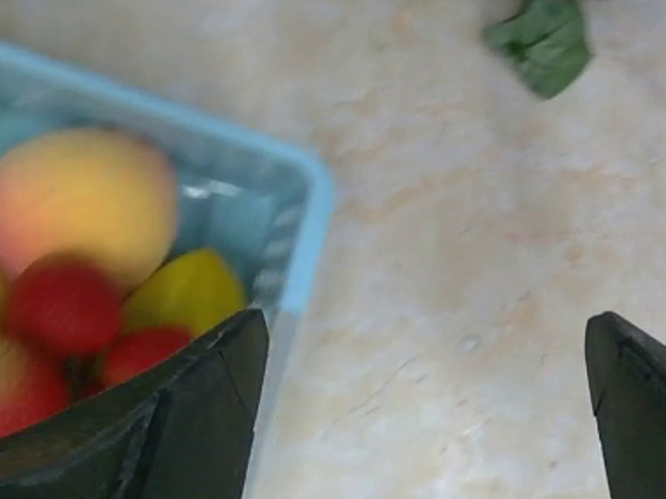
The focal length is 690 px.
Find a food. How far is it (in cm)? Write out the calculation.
Location: (64, 276)
Opposite edges: (17, 278), (116, 335)
Size in pixels = √((116 − 17)² + (335 − 278)²) = 114 px
Actual size ≈ 4.0 cm
Distance from the camera = focal length × actual size / size in pixels = 690 × 4.0 / 114 = 24.2 cm
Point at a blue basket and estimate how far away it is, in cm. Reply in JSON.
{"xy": [296, 197], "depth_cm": 30.8}
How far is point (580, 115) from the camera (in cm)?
42.6
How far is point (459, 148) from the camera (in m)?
0.40
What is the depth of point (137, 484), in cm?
8.6
